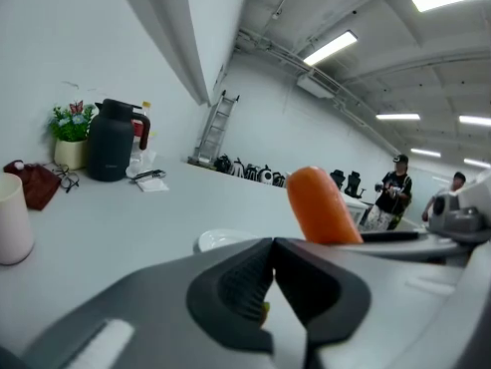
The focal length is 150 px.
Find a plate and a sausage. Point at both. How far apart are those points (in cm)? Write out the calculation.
Plate: pixel (230, 239), depth ≈ 30.3 cm
Sausage: pixel (321, 205), depth ≈ 11.2 cm
Difference in the image plane ≈ 18.1 cm
Depth difference = 30.3 - 11.2 = 19.1 cm
Distance = √(difference in the image plane² + depth difference²) = √(18.1² + 19.1²) = 26.3 cm
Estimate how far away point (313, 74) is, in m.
3.08
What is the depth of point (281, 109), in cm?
366.4
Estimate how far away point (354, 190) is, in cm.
416.9
